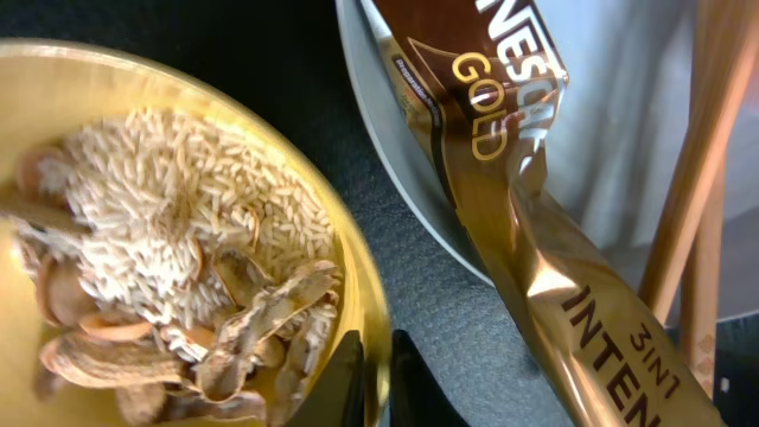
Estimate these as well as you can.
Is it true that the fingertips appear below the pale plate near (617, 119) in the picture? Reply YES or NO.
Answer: YES
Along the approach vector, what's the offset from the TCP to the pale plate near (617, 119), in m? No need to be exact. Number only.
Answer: 0.04
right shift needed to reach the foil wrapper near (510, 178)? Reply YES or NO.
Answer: YES
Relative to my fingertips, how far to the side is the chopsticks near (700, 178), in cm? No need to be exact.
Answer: right: 8
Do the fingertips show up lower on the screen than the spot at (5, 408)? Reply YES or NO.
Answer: NO
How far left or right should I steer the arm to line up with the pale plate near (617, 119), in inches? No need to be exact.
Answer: right: 3
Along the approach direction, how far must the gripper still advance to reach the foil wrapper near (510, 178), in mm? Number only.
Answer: 8
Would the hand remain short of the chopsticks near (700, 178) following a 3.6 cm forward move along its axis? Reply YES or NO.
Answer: NO
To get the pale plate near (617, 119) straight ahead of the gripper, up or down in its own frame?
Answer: up
